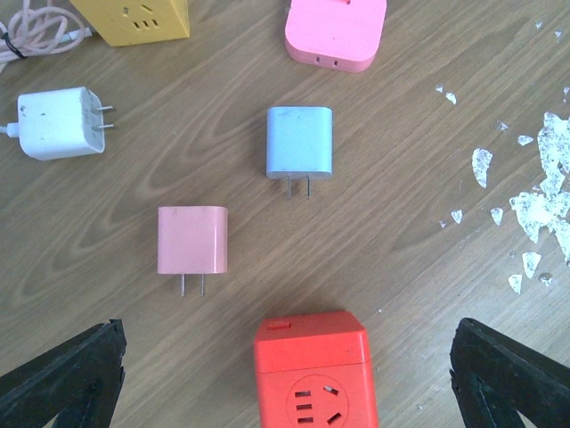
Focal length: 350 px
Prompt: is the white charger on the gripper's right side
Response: No

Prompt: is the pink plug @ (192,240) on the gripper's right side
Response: No

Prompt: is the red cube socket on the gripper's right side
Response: Yes

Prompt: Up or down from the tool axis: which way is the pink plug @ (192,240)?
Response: In gripper coordinates, pointing straight at the pink plug @ (192,240) requires the gripper to move down.

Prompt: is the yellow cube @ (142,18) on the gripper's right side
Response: No

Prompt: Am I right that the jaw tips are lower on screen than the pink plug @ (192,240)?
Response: Yes.

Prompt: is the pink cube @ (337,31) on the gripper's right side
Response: Yes

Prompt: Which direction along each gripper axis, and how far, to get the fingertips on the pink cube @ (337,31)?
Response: Shift 3.5 cm to the right, 8.4 cm up and 19.5 cm forward.

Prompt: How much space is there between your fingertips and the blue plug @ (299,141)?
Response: Close to 14.7 cm.

